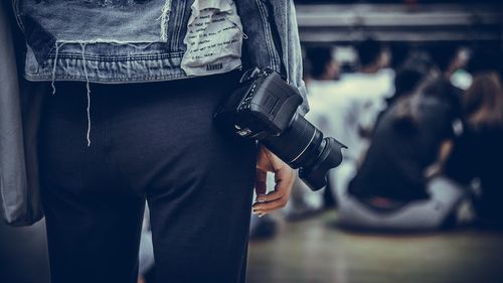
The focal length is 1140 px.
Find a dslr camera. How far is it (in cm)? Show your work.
Pixel: (280, 125)
Edge pixels: (238, 87), (329, 169)
Size in pixels = sqrt((329 - 238)^2 + (169 - 87)^2) = 122 px
Real size: about 20.2 cm
Distance from the camera = focal length * real size / size in pixels = 1140 * 20.2 / 122 = 188.8 cm
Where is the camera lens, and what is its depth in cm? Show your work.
Pixel: (306, 151)
Edge pixels: (281, 133), (330, 168)
Size in pixels = sqrt((330 - 281)^2 + (168 - 133)^2) = 60 px
Real size: about 10.4 cm
Distance from the camera = focal length * real size / size in pixels = 1140 * 10.4 / 60 = 197.6 cm
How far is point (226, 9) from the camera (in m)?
1.880
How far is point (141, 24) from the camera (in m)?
1.847
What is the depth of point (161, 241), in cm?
185.1
